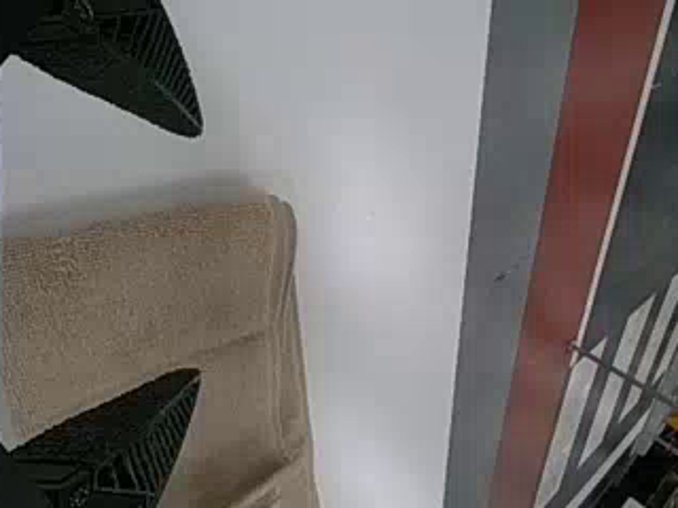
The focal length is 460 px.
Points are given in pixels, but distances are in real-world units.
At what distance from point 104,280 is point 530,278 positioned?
244.4 centimetres

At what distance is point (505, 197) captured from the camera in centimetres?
195.2

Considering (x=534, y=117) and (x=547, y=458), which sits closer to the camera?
(x=534, y=117)

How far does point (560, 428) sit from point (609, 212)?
2154 millimetres

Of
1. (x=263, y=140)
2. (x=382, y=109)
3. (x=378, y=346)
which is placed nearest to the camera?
(x=263, y=140)

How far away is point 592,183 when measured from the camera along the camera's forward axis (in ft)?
7.95

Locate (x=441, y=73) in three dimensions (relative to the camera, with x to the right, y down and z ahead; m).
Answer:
(0.086, -0.151, 0.373)

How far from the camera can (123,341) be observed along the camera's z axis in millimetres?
304

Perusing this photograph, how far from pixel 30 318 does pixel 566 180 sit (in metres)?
2.40

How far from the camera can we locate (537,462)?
3851mm

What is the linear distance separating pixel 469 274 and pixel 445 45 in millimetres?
1738

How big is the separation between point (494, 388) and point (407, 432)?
7.707ft

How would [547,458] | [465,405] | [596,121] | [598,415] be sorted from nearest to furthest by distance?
[596,121] → [465,405] → [547,458] → [598,415]

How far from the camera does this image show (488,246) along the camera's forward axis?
2.02m

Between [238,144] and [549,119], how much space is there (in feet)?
6.48

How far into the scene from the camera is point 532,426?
341.2 cm

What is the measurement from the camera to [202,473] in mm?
379

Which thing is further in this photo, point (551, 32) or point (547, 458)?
point (547, 458)

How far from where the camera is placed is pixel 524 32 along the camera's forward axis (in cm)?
160.4

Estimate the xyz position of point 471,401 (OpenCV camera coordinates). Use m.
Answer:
(0.760, 0.844, 2.568)

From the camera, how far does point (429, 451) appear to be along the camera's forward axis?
2.099ft

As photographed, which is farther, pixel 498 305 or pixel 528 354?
pixel 528 354

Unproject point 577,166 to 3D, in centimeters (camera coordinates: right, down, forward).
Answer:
(122.5, -45.3, 224.3)
